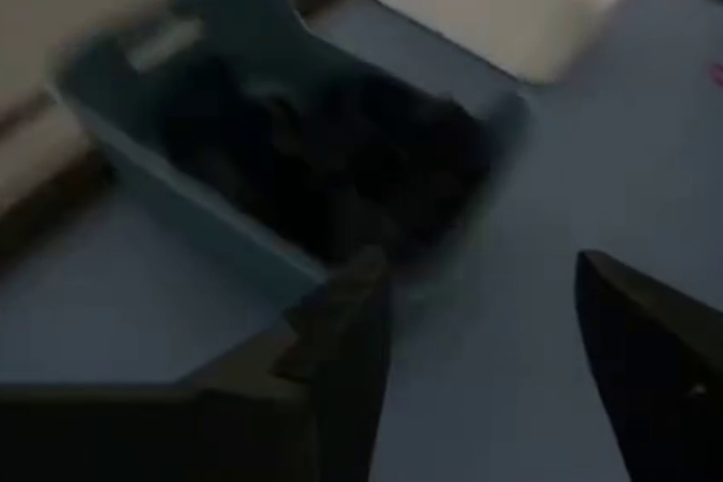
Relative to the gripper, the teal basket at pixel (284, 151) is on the left.
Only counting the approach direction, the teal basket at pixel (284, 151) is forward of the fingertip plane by 0.159 m.
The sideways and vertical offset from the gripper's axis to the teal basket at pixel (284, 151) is 0.086 m left and 0.021 m down.
